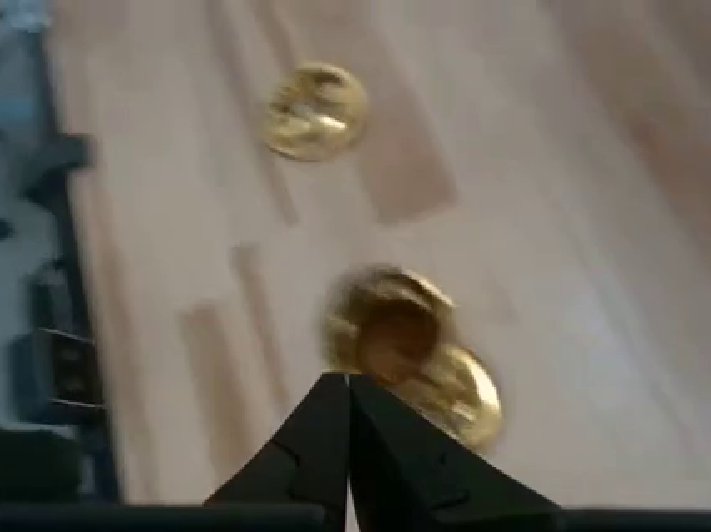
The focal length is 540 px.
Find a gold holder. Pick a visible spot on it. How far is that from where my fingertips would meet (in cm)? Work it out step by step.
Where the fingertips would meet: at (352, 395), depth ~ 10.9 cm
Gold holder: at (319, 102), depth ~ 33.5 cm
Ahead = object depth - fingertip depth = 33.5 - 10.9 = 22.6 cm
Right of the fingertips ~ 0.2 cm
Down from the fingertips ~ -14.3 cm
Straight-line distance = sqrt(ahead**2 + right**2 + down**2) = sqrt(22.6**2 + 0.2**2 + (-14.3)**2) = 26.7 cm
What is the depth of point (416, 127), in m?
0.319
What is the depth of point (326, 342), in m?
0.296
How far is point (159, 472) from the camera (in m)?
0.304
